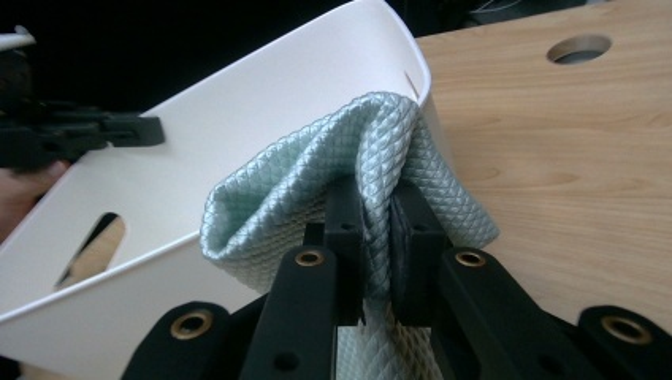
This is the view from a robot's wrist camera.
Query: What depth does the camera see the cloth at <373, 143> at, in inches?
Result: 3.7in
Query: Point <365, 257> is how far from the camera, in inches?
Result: 3.3in
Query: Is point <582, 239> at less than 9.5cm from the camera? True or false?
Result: false
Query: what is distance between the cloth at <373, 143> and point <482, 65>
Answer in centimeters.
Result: 34.3cm
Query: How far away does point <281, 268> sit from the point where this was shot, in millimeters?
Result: 67mm
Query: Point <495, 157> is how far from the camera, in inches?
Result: 11.0in
